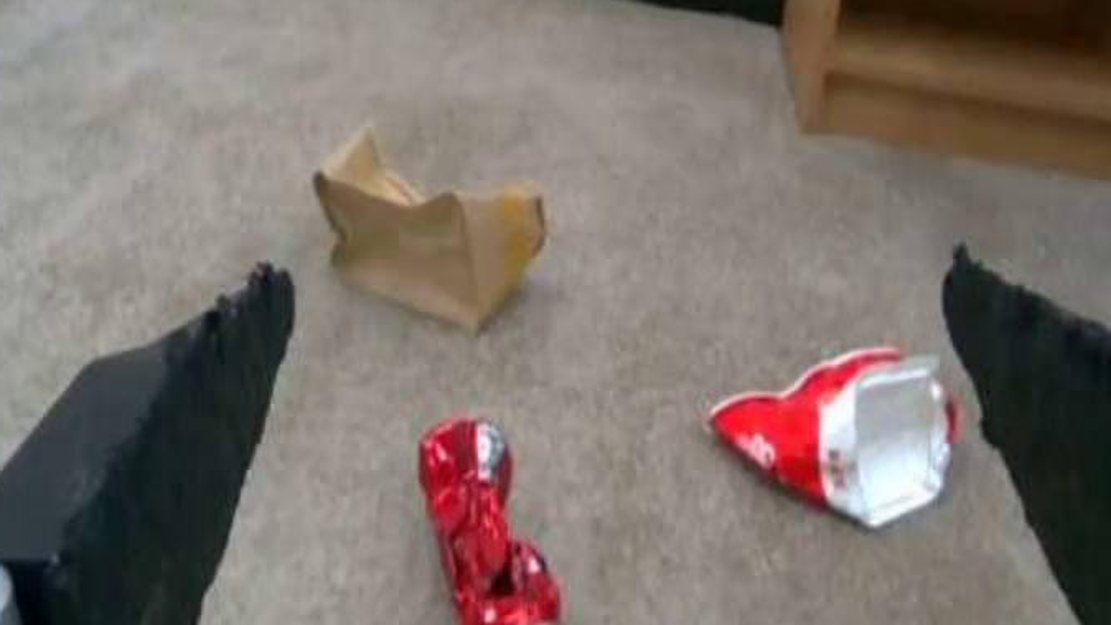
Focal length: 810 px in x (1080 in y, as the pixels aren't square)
Out of the red wrapper and the cup, the one further from the camera is the cup.
Measured across, the cup comes to 12.7 centimeters.
